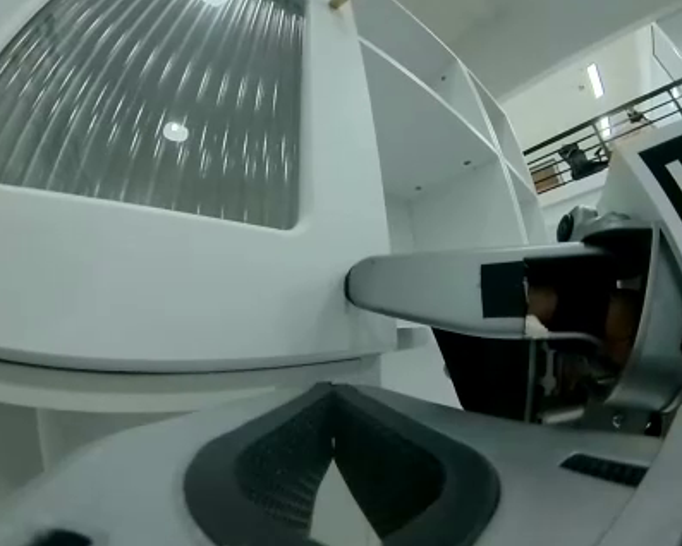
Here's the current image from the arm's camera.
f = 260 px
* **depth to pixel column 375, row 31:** 0.441 metres
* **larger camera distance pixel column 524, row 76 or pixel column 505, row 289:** pixel column 524, row 76
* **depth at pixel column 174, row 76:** 0.099 metres
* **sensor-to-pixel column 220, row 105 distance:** 0.113 metres
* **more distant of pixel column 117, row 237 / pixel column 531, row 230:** pixel column 531, row 230
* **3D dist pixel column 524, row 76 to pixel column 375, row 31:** 4.826 metres
